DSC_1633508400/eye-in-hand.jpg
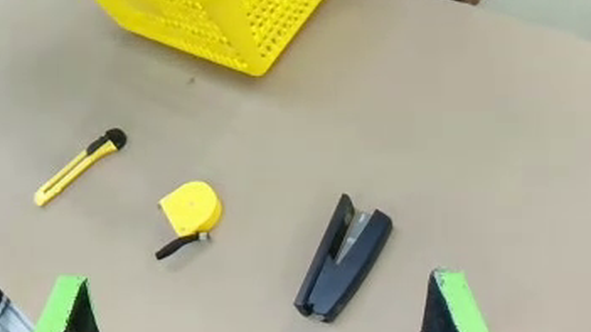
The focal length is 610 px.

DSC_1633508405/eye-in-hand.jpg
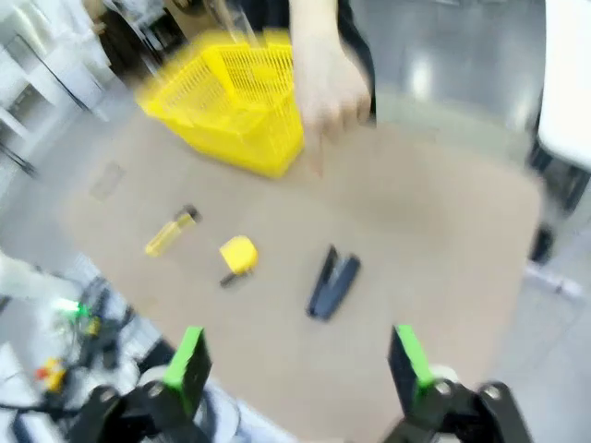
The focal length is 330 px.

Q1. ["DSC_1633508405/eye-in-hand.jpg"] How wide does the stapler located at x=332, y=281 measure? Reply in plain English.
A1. Width-wise, the stapler located at x=332, y=281 comes in at 49 millimetres.

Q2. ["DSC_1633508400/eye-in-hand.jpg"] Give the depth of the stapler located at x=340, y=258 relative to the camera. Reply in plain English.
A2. The distance from the camera to the stapler located at x=340, y=258 is 542 millimetres.

